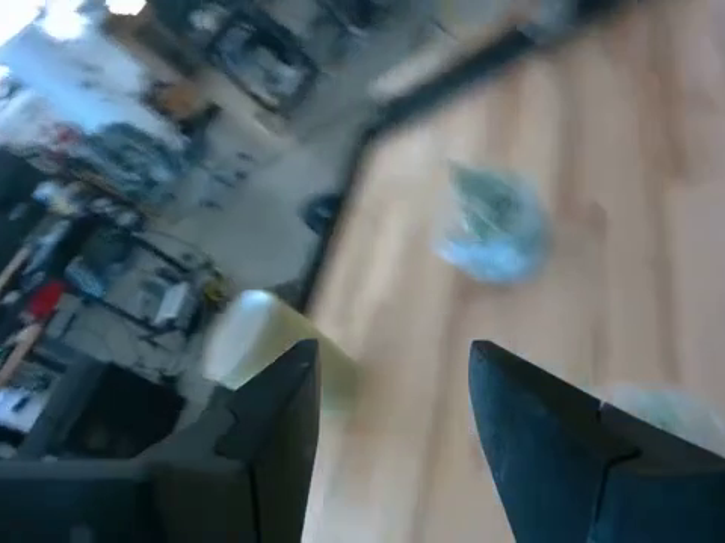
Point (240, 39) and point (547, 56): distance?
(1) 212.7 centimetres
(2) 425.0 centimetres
2

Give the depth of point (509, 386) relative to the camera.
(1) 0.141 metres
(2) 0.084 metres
2

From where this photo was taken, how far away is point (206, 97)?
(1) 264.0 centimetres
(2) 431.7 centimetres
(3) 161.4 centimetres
2

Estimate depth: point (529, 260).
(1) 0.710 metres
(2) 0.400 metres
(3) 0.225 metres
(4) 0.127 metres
2

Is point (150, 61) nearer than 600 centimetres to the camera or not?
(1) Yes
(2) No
1

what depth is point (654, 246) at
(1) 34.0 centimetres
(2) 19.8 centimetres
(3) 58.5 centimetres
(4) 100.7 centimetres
1

